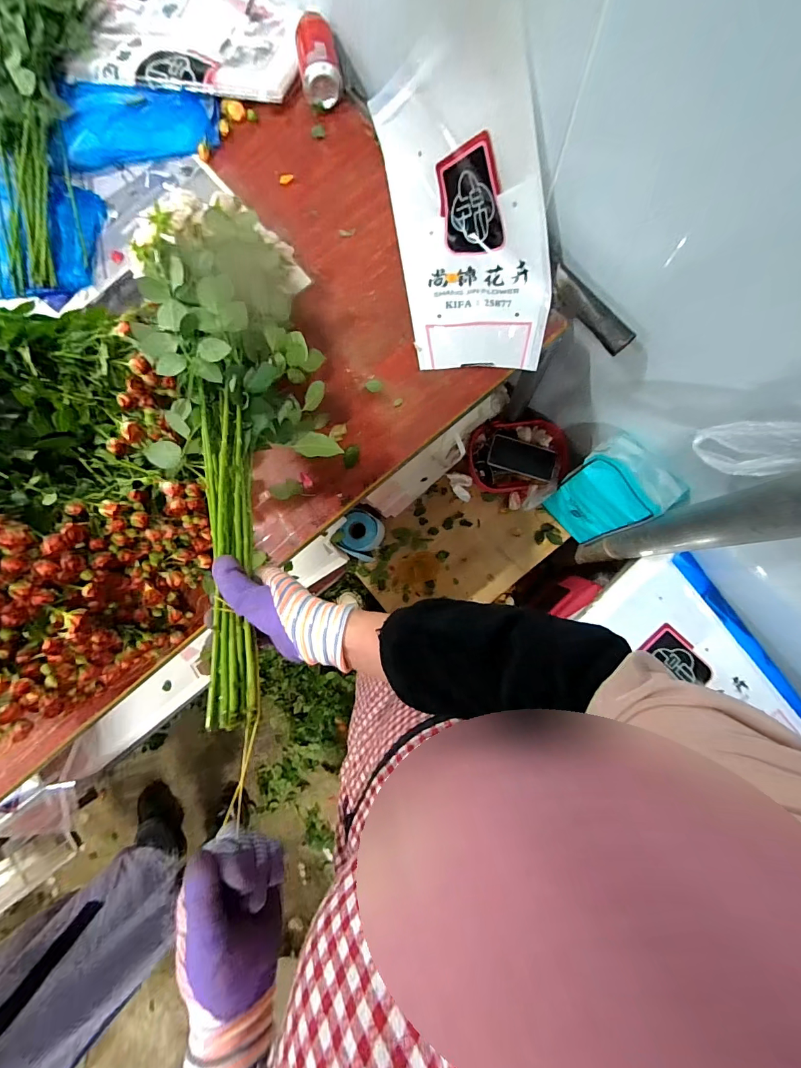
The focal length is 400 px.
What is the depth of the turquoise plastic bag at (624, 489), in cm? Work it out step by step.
Opposite edges: (656, 458), (575, 540)
True size: about 22.2 cm
Apparent size = sqrt((656 - 575)^2 + (540 - 458)^2) = 115 px
Depth = focal length * true size / apparent size = 400 * 22.2 / 115 = 77.2 cm
